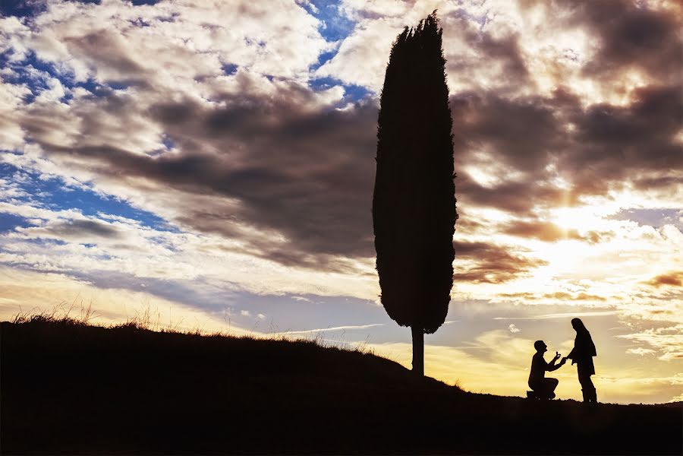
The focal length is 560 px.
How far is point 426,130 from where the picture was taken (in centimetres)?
2330

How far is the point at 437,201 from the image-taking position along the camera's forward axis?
2256 cm

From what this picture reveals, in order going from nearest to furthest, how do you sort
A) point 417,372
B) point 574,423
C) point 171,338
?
point 574,423, point 171,338, point 417,372

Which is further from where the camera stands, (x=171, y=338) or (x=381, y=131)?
(x=381, y=131)

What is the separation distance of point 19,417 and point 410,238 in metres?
14.9

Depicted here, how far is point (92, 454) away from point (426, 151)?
17.3 metres

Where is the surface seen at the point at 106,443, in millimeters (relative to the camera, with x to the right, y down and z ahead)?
(-3950, 3618, 9484)

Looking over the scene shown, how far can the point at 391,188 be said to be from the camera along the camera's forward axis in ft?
75.5

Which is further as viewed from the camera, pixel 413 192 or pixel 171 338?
pixel 413 192

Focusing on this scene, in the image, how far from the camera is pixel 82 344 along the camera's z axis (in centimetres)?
1345

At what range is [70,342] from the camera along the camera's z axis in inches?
531

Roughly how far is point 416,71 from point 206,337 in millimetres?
14539

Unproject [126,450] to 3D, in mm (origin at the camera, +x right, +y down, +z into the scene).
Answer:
(-3537, 3650, 9273)

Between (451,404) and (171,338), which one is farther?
(171,338)

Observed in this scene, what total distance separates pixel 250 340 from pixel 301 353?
1523 mm

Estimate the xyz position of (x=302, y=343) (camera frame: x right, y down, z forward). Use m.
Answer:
(-1.19, 3.51, 17.20)

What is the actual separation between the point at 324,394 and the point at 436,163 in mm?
13686

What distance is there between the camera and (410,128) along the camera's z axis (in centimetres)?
2338

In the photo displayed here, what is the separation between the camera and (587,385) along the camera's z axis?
42.4ft

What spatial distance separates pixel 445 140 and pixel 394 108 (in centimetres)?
258

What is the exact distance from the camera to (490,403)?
37.9ft

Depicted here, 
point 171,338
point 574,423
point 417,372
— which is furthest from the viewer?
point 417,372

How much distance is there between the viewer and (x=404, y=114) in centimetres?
2361
